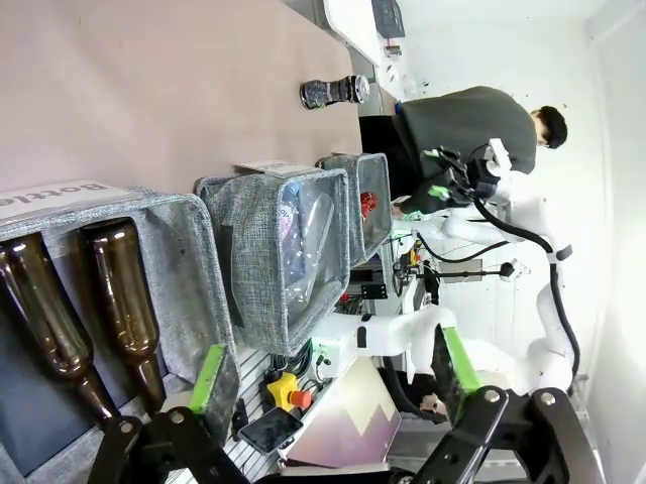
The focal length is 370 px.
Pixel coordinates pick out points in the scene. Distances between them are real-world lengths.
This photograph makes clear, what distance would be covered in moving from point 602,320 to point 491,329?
1.370 meters

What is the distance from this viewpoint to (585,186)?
9.502 feet

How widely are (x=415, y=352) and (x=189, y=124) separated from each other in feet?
2.424

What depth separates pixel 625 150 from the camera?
2.400 m

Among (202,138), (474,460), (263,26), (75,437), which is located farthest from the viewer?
(263,26)

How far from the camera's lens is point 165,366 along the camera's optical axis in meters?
0.357

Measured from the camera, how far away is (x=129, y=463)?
7.4 cm

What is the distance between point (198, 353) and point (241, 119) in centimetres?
33.5

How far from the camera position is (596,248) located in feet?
9.940

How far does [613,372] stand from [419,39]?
399.9 cm

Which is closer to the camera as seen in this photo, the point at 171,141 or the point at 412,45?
the point at 171,141

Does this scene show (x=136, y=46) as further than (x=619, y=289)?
No

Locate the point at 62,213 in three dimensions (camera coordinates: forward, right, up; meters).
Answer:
(0.187, -0.162, 0.021)

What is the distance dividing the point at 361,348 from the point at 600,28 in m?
3.466

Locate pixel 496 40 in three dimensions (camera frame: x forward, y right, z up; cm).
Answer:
(276.5, 160.9, 192.5)

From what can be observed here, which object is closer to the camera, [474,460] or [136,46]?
[474,460]

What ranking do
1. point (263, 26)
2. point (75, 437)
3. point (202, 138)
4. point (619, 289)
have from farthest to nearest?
point (619, 289), point (263, 26), point (202, 138), point (75, 437)

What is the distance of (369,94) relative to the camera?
1.736 m

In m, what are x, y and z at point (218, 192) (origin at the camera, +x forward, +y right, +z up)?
(0.416, -0.123, 0.065)

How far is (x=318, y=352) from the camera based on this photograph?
0.964 meters

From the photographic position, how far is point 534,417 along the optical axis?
3.23 inches

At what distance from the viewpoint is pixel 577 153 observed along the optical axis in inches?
111.41

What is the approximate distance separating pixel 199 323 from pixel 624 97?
3.545 m
